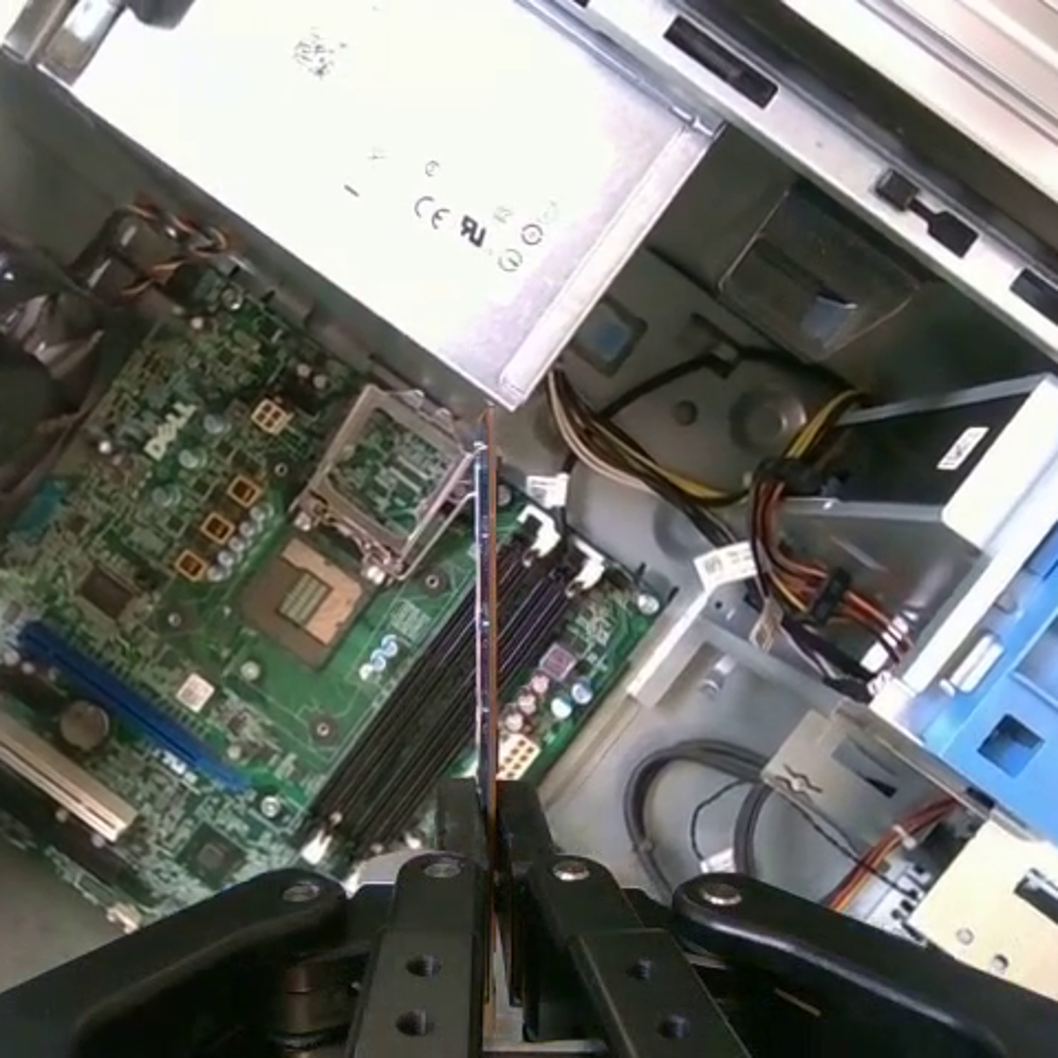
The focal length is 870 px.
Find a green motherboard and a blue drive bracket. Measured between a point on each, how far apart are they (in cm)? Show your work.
Green motherboard: pixel (168, 552), depth ≈ 35.2 cm
Blue drive bracket: pixel (1030, 715), depth ≈ 18.8 cm
Difference across the image ≈ 23.8 cm
Depth difference = 35.2 - 18.8 = 16.4 cm
Distance = √(difference across the image² + depth difference²) = √(23.8² + 16.4²) = 28.9 cm
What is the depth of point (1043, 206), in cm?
17.8
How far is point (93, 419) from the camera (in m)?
0.350
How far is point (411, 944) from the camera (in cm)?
9.5
